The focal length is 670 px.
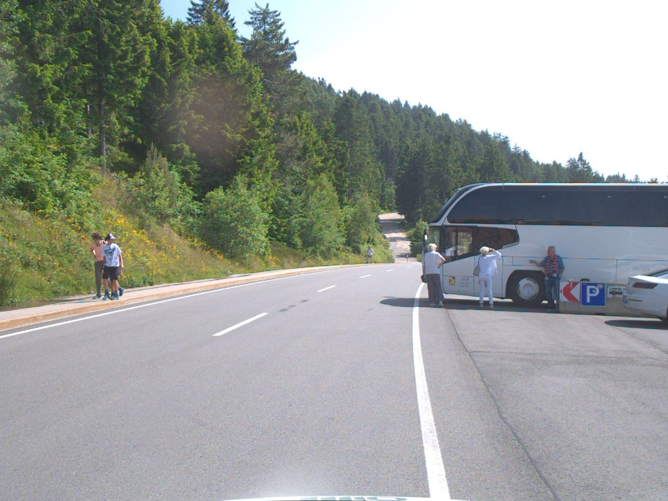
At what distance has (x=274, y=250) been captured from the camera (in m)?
50.0

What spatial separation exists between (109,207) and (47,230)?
720 cm

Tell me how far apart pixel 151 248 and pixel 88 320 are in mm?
13434

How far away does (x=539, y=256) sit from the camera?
19088mm

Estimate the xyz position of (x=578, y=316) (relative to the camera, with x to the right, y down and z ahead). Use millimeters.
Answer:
(5939, 1526, 16524)

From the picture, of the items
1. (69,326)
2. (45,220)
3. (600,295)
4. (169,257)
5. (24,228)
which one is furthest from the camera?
(169,257)

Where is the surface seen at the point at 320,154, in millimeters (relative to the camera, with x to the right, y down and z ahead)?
(-1517, -10214, 75320)

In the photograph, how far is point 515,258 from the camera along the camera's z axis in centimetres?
1923

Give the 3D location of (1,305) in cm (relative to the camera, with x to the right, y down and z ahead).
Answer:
(-784, 124, 1572)

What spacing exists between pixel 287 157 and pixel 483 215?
131 ft

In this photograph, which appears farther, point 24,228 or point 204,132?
point 204,132

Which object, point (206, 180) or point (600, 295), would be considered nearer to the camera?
point (600, 295)

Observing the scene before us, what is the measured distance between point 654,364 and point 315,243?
5051 cm

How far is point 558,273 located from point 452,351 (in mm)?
9499

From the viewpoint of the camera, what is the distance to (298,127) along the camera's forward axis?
217ft

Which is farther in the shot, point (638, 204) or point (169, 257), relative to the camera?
point (169, 257)

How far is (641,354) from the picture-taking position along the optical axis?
10.3m

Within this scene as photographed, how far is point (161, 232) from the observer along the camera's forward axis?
32652mm

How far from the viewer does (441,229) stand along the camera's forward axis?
64.4 ft

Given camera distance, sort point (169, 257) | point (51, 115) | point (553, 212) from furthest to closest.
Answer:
point (169, 257) > point (51, 115) > point (553, 212)

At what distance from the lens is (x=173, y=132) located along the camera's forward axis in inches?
1659

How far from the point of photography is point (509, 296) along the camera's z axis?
20.3 meters

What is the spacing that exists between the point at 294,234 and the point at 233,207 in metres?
18.5
